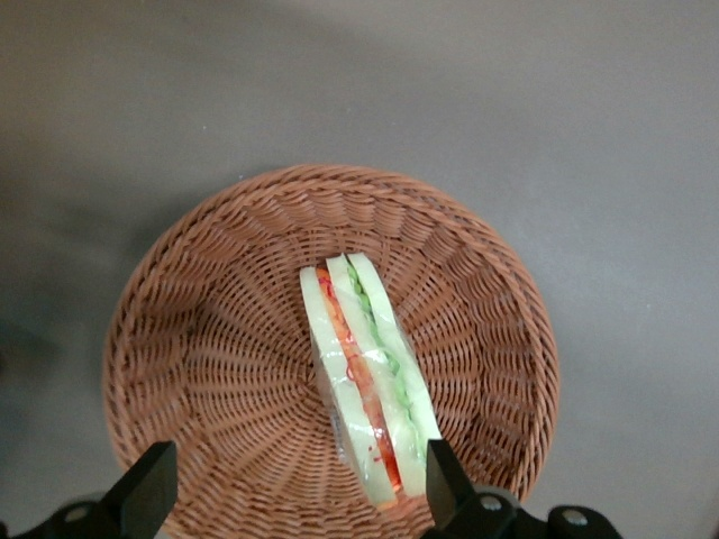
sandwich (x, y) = (x=363, y=375)
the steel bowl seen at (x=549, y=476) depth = Not in view
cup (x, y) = Cup not found
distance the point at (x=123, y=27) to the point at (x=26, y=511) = 37.0 cm
